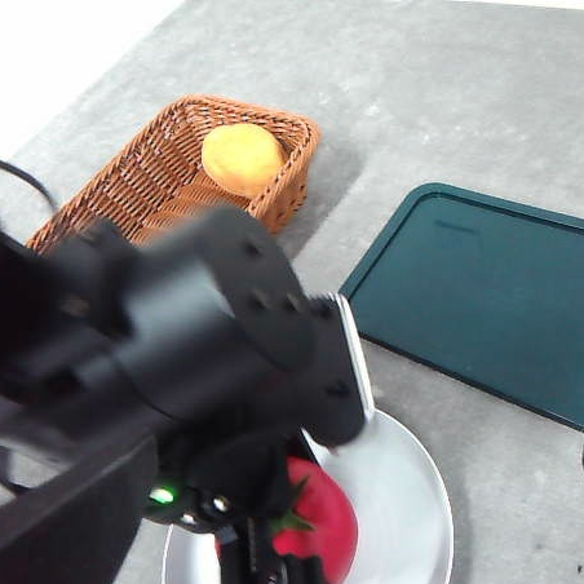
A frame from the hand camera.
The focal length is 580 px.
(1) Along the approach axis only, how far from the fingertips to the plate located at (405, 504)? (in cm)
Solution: About 19.1 centimetres.
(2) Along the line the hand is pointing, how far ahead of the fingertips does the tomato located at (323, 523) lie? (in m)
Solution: About 0.147 metres.
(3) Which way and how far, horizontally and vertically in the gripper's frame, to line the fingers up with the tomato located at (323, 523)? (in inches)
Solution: Left: 1.0 inches, then down: 5.9 inches.
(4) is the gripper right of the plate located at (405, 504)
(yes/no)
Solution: No.
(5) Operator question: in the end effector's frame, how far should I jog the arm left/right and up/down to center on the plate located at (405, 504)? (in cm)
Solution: Right: 2.2 centimetres, then down: 17.4 centimetres.
